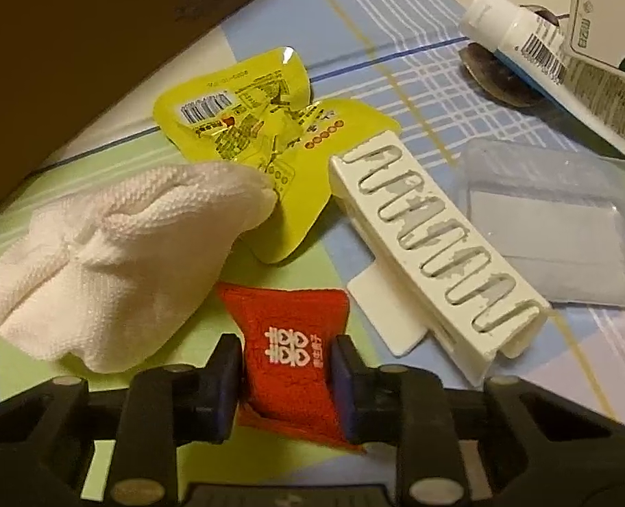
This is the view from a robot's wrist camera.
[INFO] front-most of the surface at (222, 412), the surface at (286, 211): The surface at (222, 412)
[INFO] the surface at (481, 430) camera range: 3.7in
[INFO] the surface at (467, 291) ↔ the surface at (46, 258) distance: 5.0in
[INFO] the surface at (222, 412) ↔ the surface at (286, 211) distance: 4.3in
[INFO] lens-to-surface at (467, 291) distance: 5.6in
